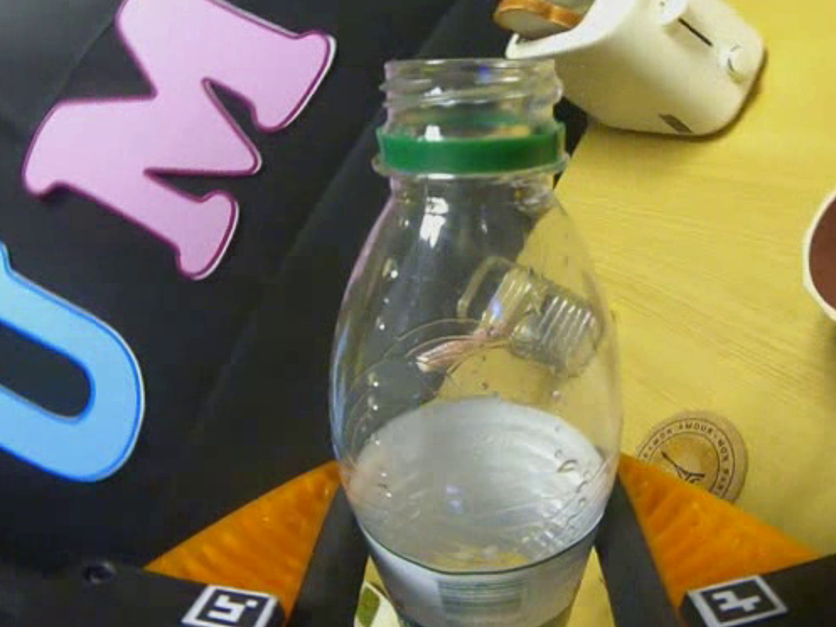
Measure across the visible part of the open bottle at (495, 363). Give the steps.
Real span ≈ 5.2 cm
Opposite edges: (332, 363), (616, 363)
Apparent span = 616 − 332 = 284 px
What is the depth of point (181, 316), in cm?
56.9
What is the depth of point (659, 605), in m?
0.07
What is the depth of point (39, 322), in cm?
49.9
